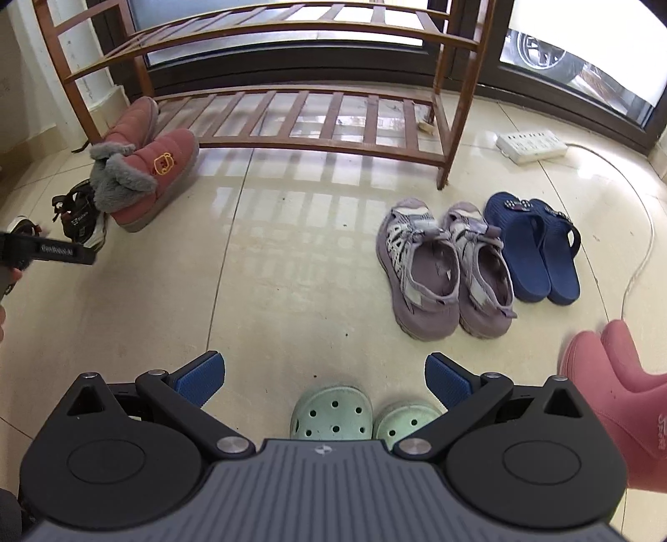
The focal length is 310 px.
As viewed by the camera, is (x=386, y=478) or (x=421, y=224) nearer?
(x=386, y=478)

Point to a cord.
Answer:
(652, 233)

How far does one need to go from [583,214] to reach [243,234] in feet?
2.128

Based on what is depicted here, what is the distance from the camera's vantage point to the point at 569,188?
499 millimetres

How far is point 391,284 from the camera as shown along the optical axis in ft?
1.228

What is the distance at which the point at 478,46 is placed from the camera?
0.256 m

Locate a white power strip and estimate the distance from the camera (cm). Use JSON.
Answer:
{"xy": [532, 146], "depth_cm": 51.9}

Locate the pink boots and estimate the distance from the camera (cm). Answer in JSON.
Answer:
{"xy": [146, 175], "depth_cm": 37.6}

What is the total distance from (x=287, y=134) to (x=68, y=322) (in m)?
0.470

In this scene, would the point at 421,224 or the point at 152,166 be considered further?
the point at 152,166

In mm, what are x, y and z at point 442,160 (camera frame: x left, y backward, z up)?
(-176, -430, 186)

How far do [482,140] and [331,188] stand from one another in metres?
0.372

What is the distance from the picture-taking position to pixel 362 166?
49.9 centimetres

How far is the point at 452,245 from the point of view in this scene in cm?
32.4

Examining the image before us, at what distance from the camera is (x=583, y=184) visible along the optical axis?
20.17 inches

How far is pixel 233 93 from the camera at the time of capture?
568 mm

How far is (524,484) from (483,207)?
1.635ft

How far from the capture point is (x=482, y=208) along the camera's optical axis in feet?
1.493

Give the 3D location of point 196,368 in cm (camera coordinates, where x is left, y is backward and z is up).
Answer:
(4.7, -10.3, -3.2)

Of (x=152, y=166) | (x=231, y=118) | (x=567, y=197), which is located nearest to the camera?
(x=152, y=166)

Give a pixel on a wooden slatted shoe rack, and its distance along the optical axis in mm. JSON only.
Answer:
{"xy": [292, 113], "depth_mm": 508}

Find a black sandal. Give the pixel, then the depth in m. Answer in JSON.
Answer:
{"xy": [81, 215], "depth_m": 0.372}
